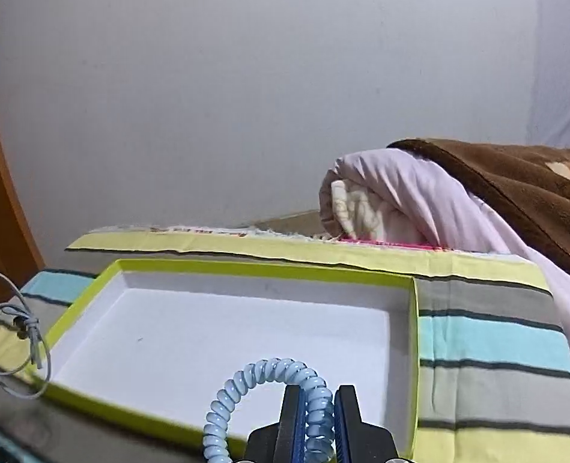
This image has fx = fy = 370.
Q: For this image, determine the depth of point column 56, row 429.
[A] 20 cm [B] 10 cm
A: A
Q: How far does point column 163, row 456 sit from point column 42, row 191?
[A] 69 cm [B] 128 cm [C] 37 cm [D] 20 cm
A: B
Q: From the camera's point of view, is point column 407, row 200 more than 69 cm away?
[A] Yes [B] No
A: B
